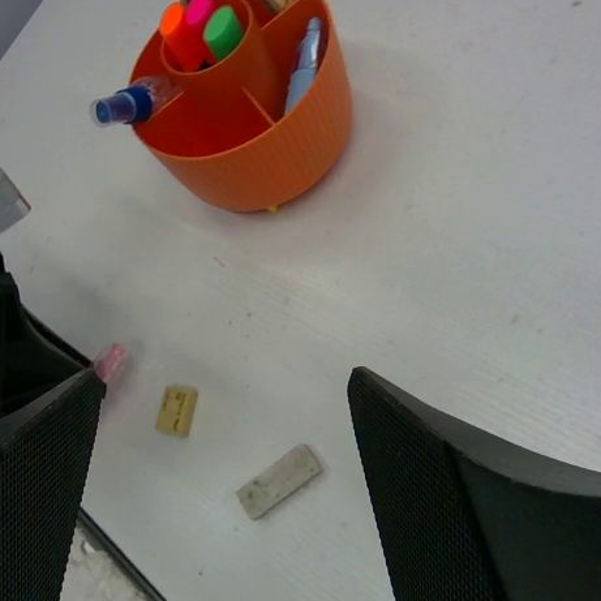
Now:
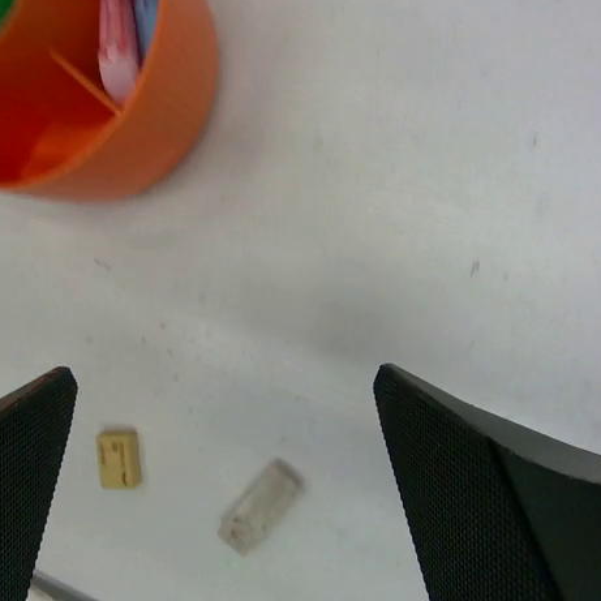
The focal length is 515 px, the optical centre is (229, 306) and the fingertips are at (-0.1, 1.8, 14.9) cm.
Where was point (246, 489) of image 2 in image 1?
[273, 462]
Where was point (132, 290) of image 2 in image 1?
[234, 284]
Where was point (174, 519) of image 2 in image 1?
[203, 473]
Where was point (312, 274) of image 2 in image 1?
[376, 301]
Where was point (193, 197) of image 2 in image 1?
[304, 226]
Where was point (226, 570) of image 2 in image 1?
[233, 529]
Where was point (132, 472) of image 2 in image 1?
[184, 421]
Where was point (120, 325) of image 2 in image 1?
[216, 308]
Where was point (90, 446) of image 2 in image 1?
[158, 394]
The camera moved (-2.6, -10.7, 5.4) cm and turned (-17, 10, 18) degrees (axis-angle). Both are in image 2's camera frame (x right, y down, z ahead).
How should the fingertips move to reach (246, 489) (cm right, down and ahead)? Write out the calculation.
Match in image 1: (273, 462)
Lens distortion: small
With the camera's turn undone = (273, 462) rotated by (17, -10, -18) degrees = (204, 300)
Shift in y = 300 - 489 = -189 px
Pixels from centre = 300 - 306 = -6 px
Depth = (focal length * move down - pixels from centre * move ahead) / shift = (515 * (-10.7) - (-6) * 5.4) / (-189) = (-5510.5 - (-32.4)) / (-189) = -5478.1 / (-189) = 29.0 cm
Right of the camera = (x - centre x) * depth / focal length = (246 - 229) * 29.0 / 515 = 1.0 cm
Down from the camera = (y - centre y) * depth / focal length = (489 - 306) * 29.0 / 515 = 10.3 cm
From the fingertips = (right, down, depth) - fingertips = (1.0, 10.3, 29.0) - (-0.1, 1.8, 14.9) = (1.1, 8.5, 14.1) cm
Would closing now pinch that exact spot? no
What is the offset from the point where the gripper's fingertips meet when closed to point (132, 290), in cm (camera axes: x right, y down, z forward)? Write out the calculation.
Match in image 1: (234, 284)
Lens distortion: small
With the camera's turn undone = (234, 284) rotated by (17, -10, -18) degrees = (109, 139)
Shift in y = 139 - 290 = -151 px
Pixels from centre = 139 - 306 = -167 px
Depth = (focal length * move down - pixels from centre * move ahead) / shift = (515 * (-10.7) - (-167) * 5.4) / (-151) = (-5510.5 - (-901.8)) / (-151) = -4608.7 / (-151) = 30.5 cm
Right of the camera = (x - centre x) * depth / focal length = (132 - 229) * 30.5 / 515 = -5.7 cm
Down from the camera = (y - centre y) * depth / focal length = (290 - 306) * 30.5 / 515 = -0.9 cm
From the fingertips = (right, down, depth) - fingertips = (-5.7, -0.9, 30.5) - (-0.1, 1.8, 14.9) = (-5.6, -2.7, 15.6) cm
Would closing now pinch that exact spot? no
